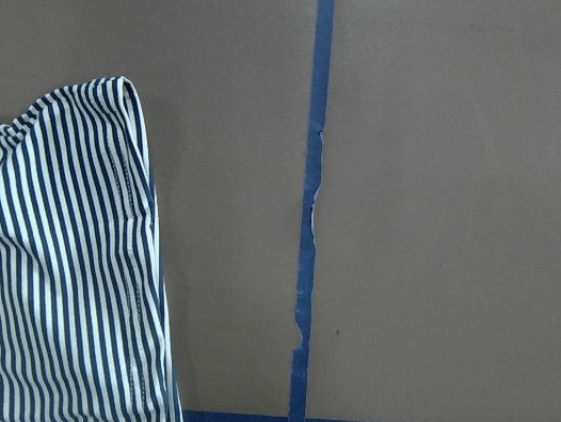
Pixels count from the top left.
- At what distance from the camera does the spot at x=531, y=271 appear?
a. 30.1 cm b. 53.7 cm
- a. 30.1 cm
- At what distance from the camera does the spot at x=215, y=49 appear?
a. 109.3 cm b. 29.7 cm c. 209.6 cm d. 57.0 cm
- b. 29.7 cm
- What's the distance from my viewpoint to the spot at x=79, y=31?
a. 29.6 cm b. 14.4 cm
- a. 29.6 cm
